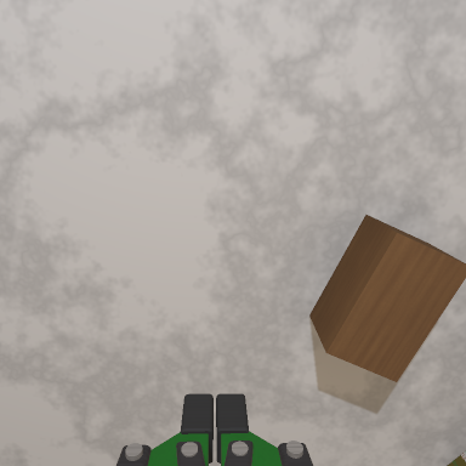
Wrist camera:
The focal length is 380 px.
Q1. Identify whether the block seen at (385,297) is left or right of the gripper in the image. Use a full sentence.
A1. In this image, the block seen at (385,297) sits on the gripper's right.

Q2. Align with the point at (268,119): left or right? Use a full sentence.
A2. Measured against the claw, the point at (268,119) lies right.

Q3. So if I just push forward from here, do I pass within 2 cm of the point at (169,325)? Write 1 for yes and 0 for no.
A3. 0

Q4. In order to align with the point at (39,39), should the arm translate left or right? Use a full sentence.
A4. The point at (39,39) lies to the gripper's left.

Q5. Which one, up or down in the camera frame, makes the tool point straight at the block seen at (385,297)? Use a full sentence.
A5. Seen from the hand camera, aiming at the block seen at (385,297) calls for a shift up.

Q6. How much more must the gripper move forward for its fingers to be level with the block seen at (385,297), in cm? Use a full sentence.
A6. The gripper's remaining advance to be level with the block seen at (385,297) is 5.5 cm.

